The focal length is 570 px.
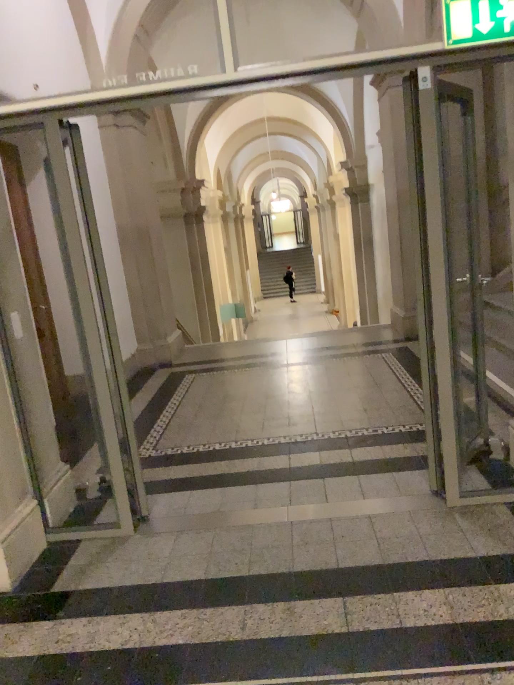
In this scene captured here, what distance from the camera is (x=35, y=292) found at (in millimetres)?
3561

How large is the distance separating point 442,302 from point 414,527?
110 centimetres

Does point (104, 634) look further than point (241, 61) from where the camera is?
No

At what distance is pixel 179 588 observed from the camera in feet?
8.14

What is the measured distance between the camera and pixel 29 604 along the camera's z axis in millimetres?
2508

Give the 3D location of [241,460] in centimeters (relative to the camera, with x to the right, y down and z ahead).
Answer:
(-10, 84, 379)

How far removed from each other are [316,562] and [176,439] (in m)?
1.90

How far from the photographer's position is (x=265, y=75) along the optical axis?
2512 mm

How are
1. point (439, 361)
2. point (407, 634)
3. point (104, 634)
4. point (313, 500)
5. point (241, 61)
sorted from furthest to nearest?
point (313, 500)
point (439, 361)
point (241, 61)
point (104, 634)
point (407, 634)

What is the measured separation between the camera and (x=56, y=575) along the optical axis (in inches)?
106

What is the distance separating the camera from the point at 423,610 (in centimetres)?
217

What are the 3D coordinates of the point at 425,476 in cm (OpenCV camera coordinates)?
(95, 79, 317)

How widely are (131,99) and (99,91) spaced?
15 cm

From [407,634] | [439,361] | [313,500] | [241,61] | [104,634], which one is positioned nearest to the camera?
[407,634]

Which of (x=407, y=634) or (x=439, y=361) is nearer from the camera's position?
(x=407, y=634)

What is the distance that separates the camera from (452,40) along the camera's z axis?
2420 mm

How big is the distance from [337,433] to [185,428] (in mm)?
1212

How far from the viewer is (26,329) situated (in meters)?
3.12

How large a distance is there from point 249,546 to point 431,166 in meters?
1.98

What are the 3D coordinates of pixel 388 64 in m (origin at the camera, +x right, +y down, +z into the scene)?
(0.58, -1.19, 2.50)

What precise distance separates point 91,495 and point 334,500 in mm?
1480

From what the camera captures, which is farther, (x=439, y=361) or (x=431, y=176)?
(x=439, y=361)

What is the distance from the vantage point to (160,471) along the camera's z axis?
3689 mm
